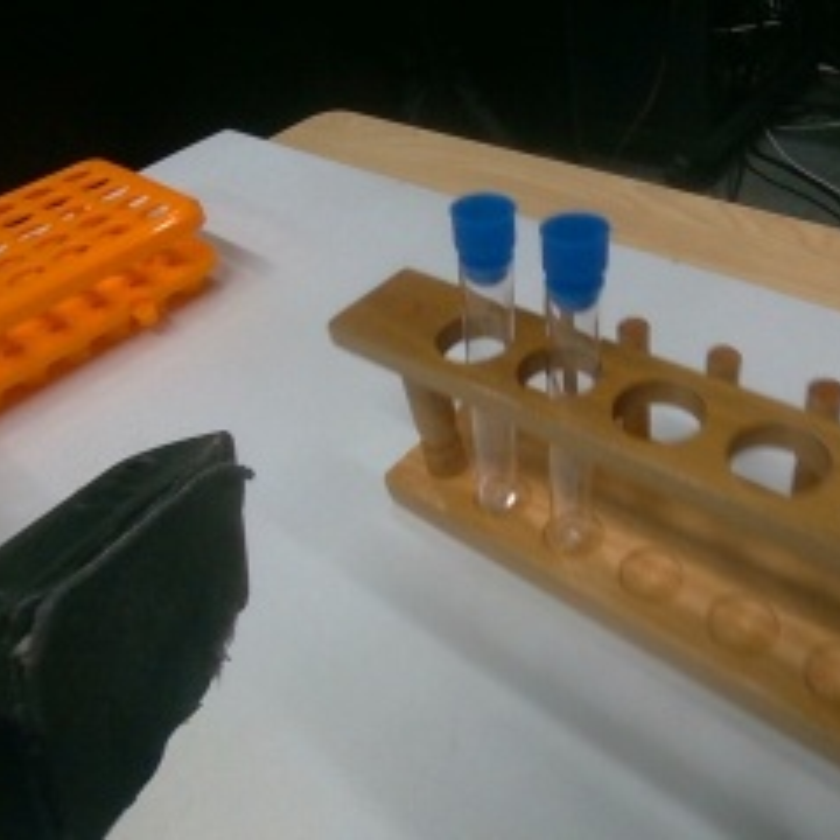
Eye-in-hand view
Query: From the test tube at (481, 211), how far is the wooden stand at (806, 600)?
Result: Best guess: 14.3cm.
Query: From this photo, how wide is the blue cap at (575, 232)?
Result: Maybe 1.4cm.
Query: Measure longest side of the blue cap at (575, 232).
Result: Around 2.2cm long.
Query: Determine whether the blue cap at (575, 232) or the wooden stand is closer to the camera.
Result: The blue cap is in front.
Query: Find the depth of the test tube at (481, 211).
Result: Estimated at 18.6cm.
